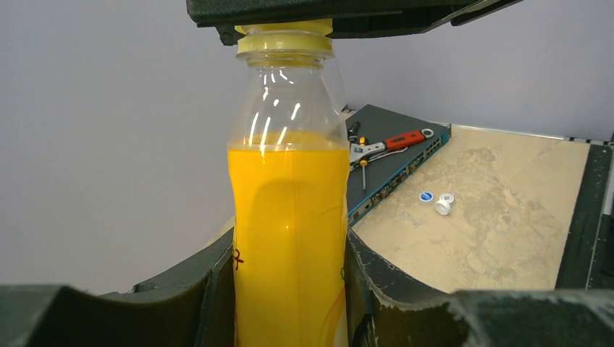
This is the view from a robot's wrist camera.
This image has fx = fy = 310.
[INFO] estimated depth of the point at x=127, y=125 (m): 0.615
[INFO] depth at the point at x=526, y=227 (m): 0.587
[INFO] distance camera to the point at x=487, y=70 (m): 0.773
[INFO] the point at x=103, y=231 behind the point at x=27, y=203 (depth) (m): 0.096
